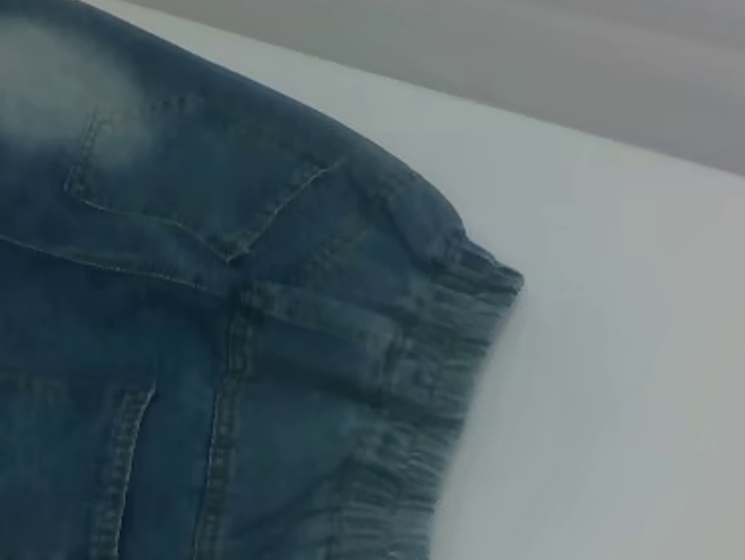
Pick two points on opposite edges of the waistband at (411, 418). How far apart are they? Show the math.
Physical size ≈ 4.0 cm
Edges: (379, 407), (458, 434)
Size in the image = √((458 - 379)² + (434 - 407)²) = 83 px
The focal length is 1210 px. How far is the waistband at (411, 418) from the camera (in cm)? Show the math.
Depth = focal length × physical size / size in the image = 1210 × 4.0 / 83 = 58.3 cm
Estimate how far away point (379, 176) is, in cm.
67.2
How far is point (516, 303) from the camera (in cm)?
64.9
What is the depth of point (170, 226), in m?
0.639
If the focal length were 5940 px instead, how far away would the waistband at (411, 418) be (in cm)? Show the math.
Depth = focal length × physical size / size in the image = 5940 × 4.0 / 83 = 286.3 cm
